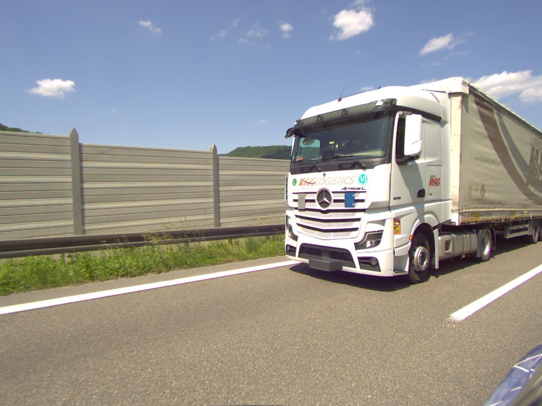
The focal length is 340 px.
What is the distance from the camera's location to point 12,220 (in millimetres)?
7060

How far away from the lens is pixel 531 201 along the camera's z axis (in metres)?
11.5

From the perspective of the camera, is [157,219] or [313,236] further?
[157,219]

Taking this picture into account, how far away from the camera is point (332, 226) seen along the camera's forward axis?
252 inches

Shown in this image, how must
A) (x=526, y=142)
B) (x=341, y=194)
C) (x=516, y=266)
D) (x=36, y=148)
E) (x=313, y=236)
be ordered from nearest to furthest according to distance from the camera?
(x=341, y=194) < (x=313, y=236) < (x=36, y=148) < (x=516, y=266) < (x=526, y=142)

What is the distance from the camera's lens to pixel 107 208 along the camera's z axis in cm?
842

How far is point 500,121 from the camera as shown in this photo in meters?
9.00

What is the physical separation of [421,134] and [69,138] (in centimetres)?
759

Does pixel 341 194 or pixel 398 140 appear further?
pixel 341 194

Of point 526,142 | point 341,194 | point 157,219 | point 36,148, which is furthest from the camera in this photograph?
point 526,142

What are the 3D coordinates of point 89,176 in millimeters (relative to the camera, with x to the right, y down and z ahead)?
(-4495, -622, 8088)

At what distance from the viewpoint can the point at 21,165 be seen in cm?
713

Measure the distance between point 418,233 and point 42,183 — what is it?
8.06 metres

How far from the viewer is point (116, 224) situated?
8.57 metres

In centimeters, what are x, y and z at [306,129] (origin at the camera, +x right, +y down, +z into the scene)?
(78, -155, 740)

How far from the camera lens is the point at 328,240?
6.47 metres

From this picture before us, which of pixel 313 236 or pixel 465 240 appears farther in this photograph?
pixel 465 240

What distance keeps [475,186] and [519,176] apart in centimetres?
362

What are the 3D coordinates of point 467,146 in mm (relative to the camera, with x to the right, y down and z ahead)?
(4421, -1222, 7797)

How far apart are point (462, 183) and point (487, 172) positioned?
1.56 meters

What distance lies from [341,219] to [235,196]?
535 cm

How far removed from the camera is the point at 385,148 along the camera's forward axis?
5.85m

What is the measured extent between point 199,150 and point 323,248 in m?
5.32
